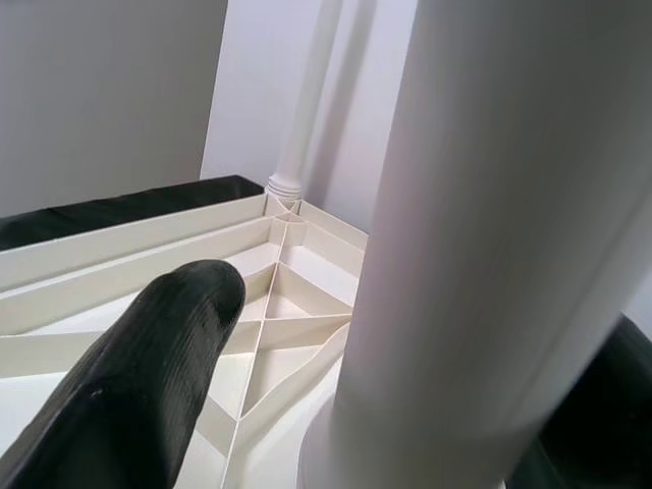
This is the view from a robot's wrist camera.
Operator: Does point x=368, y=119 or point x=92, y=309 sit farther from the camera?
Robot: point x=368, y=119
Operator: Does point x=359, y=79 or point x=258, y=289 sit farther from the camera?
Robot: point x=359, y=79
Operator: Does point x=227, y=88 or point x=327, y=222 sit farther from the camera?
Robot: point x=227, y=88
Operator: Give me the range from the camera to point x=553, y=446. I need it in cm. Just the number.
Robot: 6.2
Operator: How far would I have to move to get from point x=553, y=446 to point x=258, y=289 in a straight line? I need it in cm. Just the number.
Robot: 35.6
